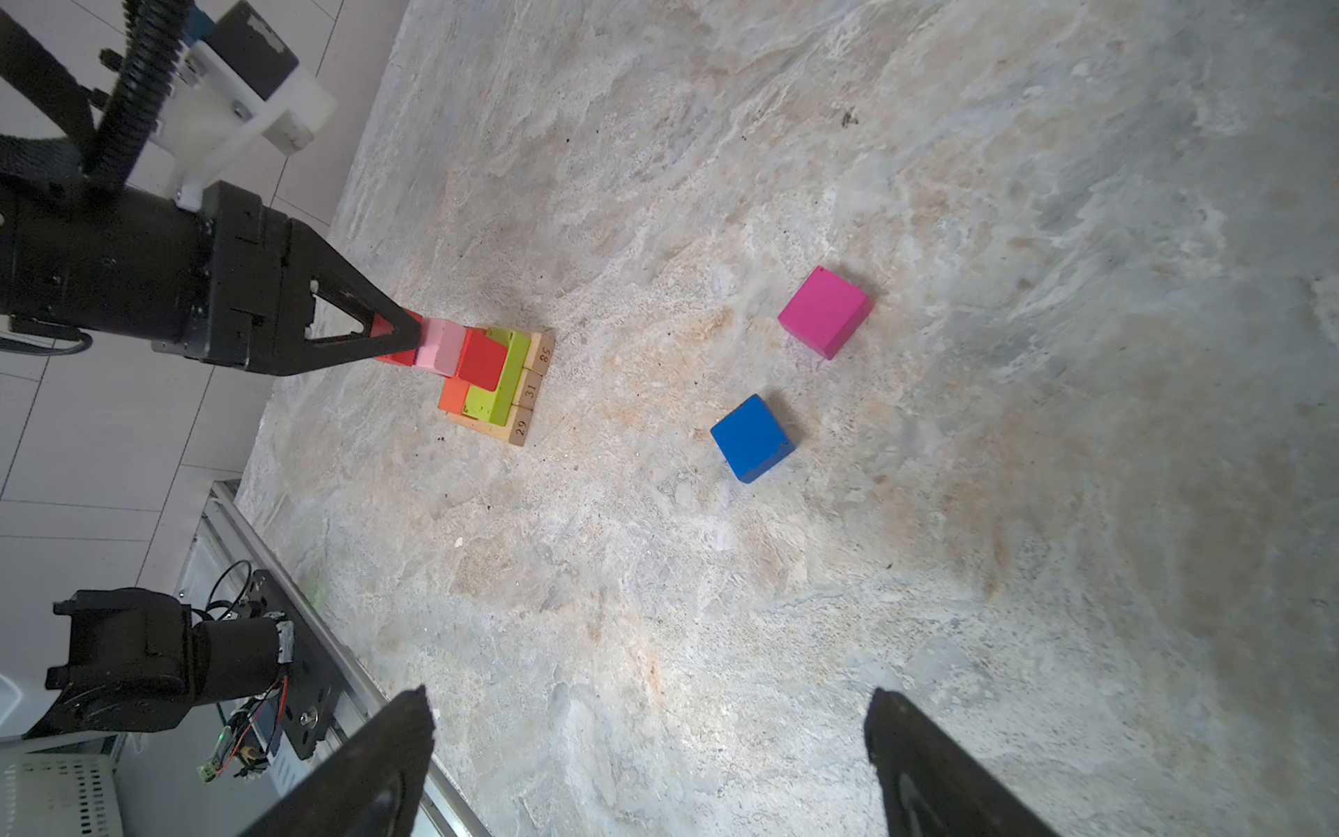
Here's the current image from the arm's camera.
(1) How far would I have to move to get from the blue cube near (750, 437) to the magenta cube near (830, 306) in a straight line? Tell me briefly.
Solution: About 68 millimetres, straight-line.
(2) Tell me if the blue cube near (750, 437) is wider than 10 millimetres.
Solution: Yes.
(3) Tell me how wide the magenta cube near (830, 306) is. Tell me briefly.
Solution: Around 32 millimetres, I'd say.
